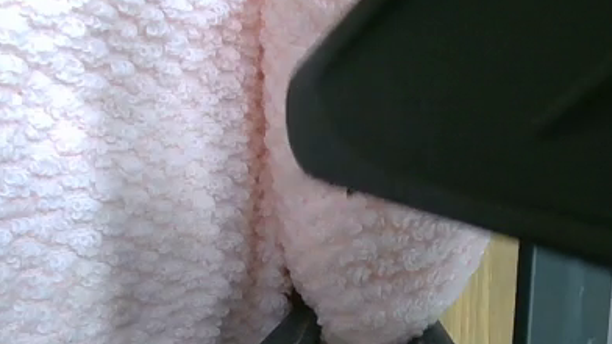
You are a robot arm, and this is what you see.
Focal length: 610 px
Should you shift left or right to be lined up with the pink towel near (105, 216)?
Confirmed: left.
